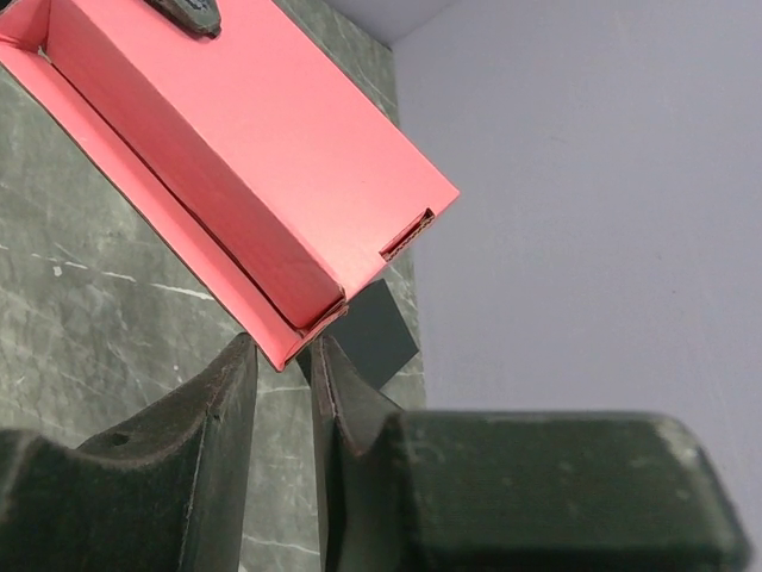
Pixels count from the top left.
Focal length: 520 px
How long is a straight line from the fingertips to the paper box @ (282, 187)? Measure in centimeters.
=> 4.6 cm
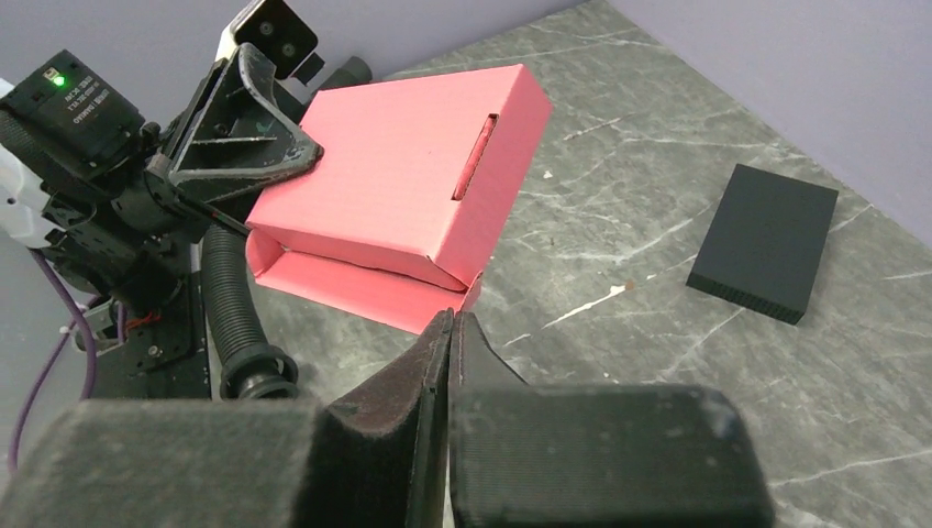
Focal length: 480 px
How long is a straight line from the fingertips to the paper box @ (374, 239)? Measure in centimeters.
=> 4.5 cm
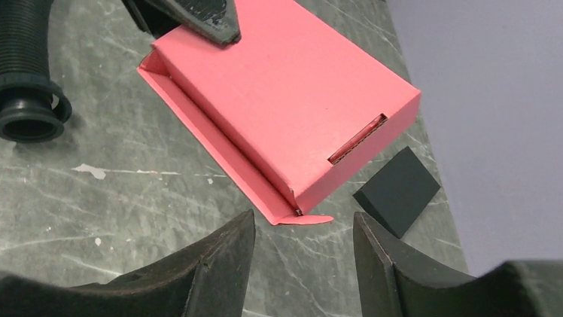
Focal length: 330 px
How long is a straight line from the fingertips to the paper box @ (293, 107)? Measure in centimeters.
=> 5.3 cm
